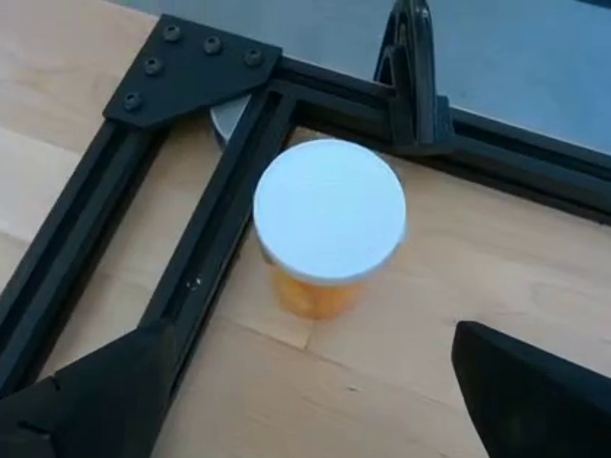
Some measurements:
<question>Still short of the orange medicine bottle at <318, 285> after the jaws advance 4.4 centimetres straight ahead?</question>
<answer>No</answer>
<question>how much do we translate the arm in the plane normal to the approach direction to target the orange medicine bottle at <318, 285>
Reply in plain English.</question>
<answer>Correction is 0.4 centimetres to the right and 0.2 centimetres up.</answer>
